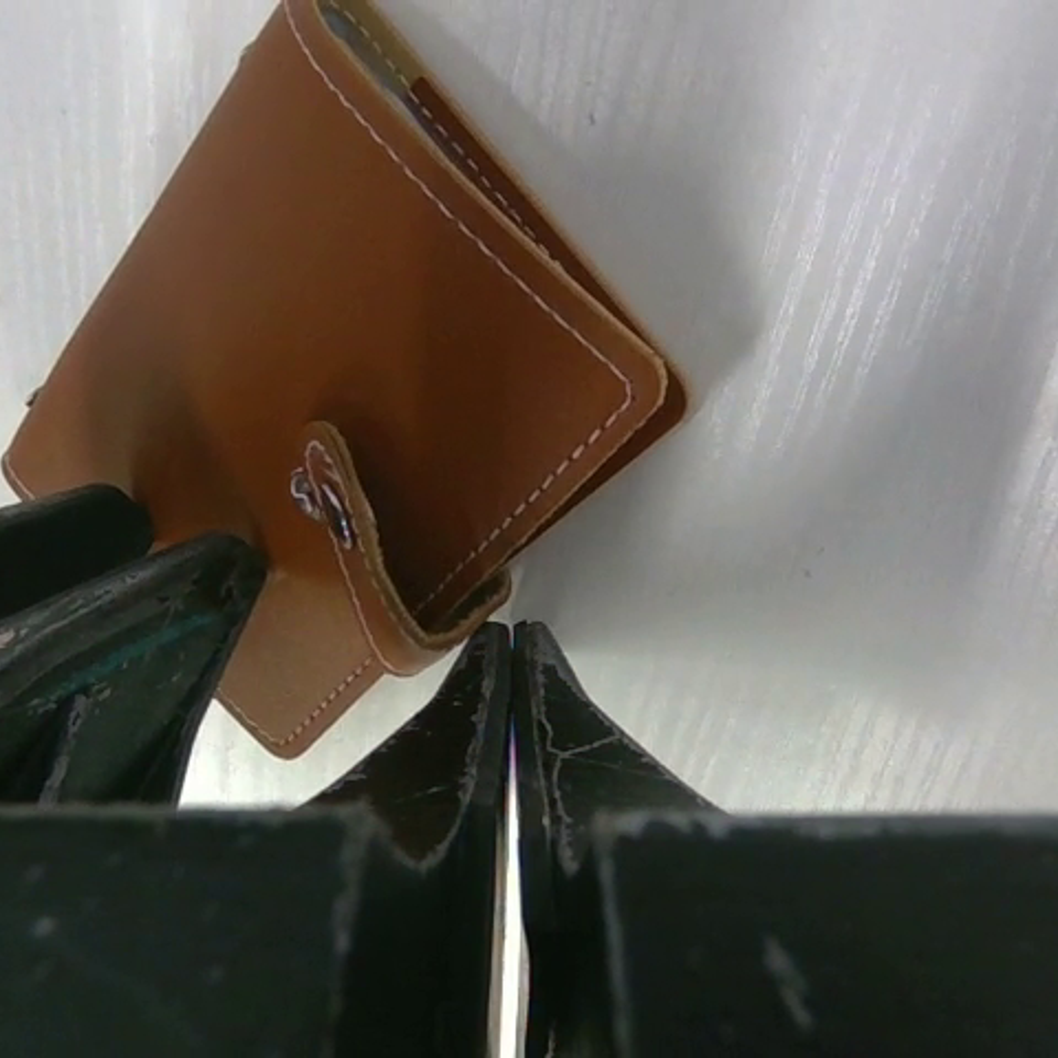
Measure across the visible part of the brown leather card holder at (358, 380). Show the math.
Physical size ≈ 7.3 cm
Edges: (155, 209), (506, 571)
Size in pixels = √((506 − 155)² + (571 − 209)²) = 504 px
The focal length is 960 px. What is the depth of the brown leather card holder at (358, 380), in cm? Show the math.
Distance from the camera = focal length × physical size / size in pixels = 960 × 7.3 / 504 = 13.9 cm
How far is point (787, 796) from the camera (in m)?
0.146
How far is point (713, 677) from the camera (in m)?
0.144
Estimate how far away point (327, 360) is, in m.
0.130
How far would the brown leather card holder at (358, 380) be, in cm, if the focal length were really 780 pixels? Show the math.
Distance from the camera = focal length × physical size / size in pixels = 780 × 7.3 / 504 = 11.3 cm
